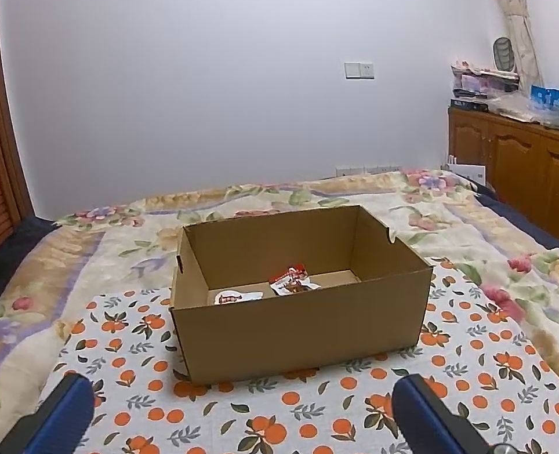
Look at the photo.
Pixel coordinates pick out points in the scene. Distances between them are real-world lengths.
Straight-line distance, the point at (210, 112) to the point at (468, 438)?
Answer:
Approximately 1932 mm
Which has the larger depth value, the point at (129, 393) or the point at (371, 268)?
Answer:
The point at (371, 268)
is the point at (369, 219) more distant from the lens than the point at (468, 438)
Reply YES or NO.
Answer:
YES
